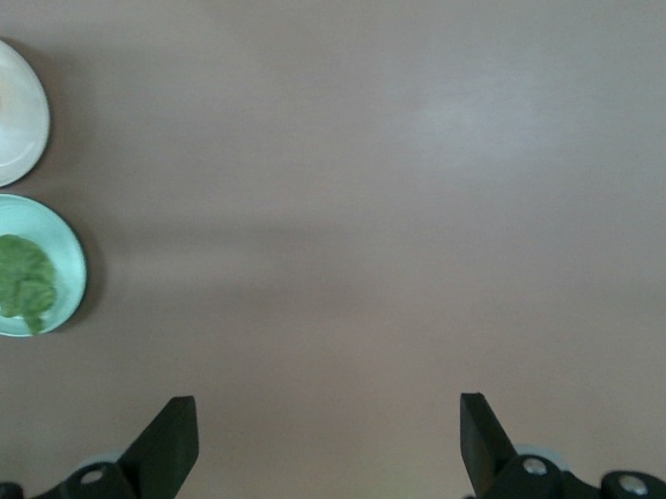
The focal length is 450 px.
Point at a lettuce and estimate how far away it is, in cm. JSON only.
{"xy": [21, 280], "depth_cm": 60.4}
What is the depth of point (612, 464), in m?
0.656
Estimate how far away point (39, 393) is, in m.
0.650
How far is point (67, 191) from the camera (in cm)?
59.7
